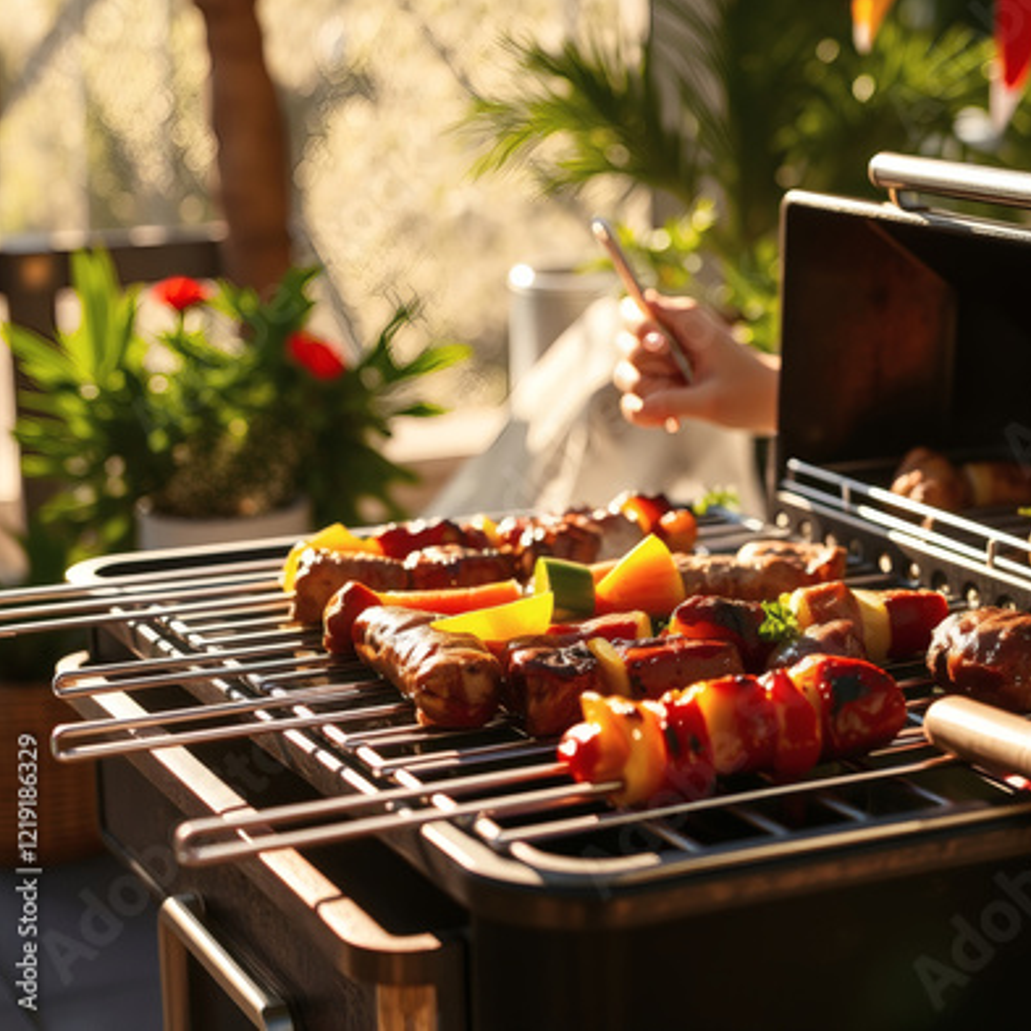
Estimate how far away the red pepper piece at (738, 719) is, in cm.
172.9
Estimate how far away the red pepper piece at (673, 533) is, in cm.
246.9
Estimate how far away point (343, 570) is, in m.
2.24
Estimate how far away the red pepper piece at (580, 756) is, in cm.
163.7
